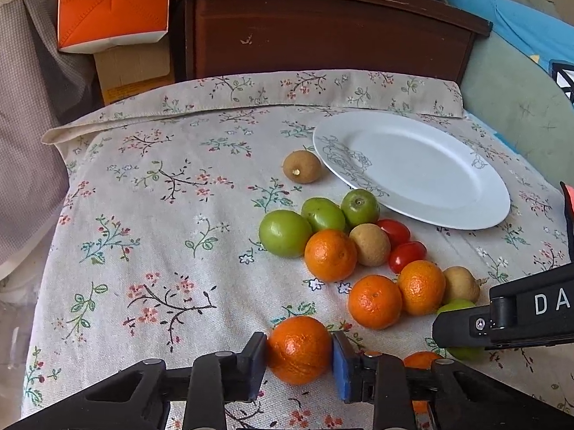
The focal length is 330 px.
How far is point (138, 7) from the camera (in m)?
0.31
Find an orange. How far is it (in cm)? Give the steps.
Pixel: (299, 348)
Edge pixels: (299, 316), (300, 385)
Size in pixels = √((300 − 299)² + (385 − 316)²) = 69 px
Actual size ≈ 3.1 cm
Distance from the camera = focal length × actual size ÷ size in pixels = 330 × 3.1 ÷ 69 = 14.8 cm
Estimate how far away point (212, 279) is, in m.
0.19
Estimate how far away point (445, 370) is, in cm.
8.9
